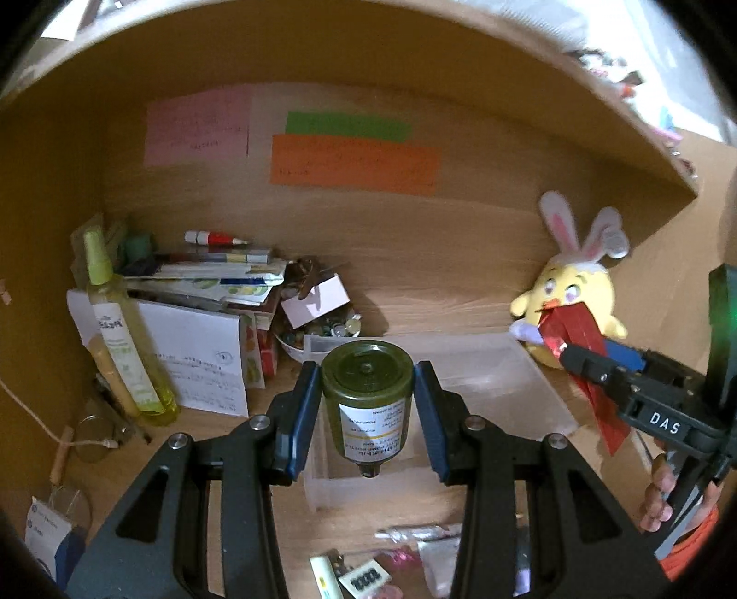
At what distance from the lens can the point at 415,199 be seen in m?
0.346

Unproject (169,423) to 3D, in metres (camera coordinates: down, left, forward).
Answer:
(0.139, 0.222, 0.237)

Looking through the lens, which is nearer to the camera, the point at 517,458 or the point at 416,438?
the point at 517,458

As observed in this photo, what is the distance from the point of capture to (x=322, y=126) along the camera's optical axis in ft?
0.921

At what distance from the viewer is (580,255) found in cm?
35.1

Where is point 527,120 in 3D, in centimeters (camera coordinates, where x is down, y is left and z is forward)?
(-24.2, -21.7, 28.4)

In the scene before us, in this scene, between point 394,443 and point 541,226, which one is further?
point 541,226

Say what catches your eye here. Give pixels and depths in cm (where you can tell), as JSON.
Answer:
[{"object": "tall yellow-green spray bottle", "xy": [125, 341]}, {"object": "dark green pump bottle", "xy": [367, 399], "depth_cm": 10.0}, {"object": "pouch", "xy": [572, 325], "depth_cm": 17.1}, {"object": "clear plastic bin", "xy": [498, 383]}, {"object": "white card", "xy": [194, 364], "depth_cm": 23.5}]

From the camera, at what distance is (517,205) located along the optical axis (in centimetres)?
36.9

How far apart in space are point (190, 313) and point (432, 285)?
12.83 inches

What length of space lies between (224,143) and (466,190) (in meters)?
0.315

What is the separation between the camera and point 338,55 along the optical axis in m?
0.189

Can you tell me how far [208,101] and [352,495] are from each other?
1.392 feet

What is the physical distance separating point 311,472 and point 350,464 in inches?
3.77

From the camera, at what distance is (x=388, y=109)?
0.920 feet

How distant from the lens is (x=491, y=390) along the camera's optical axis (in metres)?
0.343

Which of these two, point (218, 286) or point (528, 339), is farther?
point (528, 339)

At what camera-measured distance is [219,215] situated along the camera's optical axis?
12.13 inches
